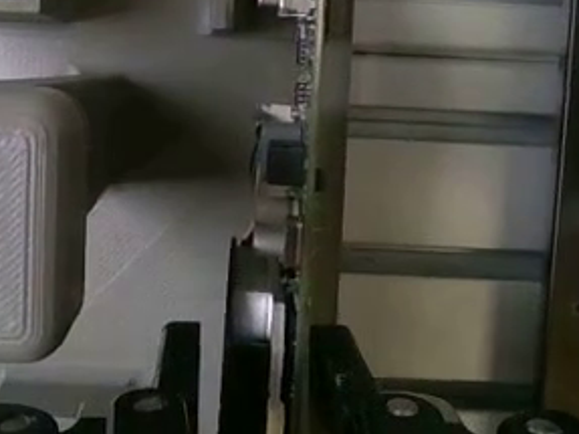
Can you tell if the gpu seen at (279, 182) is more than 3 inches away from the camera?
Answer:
Yes.
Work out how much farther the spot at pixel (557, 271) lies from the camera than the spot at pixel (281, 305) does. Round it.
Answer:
I'd say 3 inches.
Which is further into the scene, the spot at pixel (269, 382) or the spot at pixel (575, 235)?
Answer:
The farther one is the spot at pixel (575, 235).
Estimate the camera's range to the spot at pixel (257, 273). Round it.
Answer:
It's 6 inches away.
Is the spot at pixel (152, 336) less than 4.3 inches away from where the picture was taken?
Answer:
No.
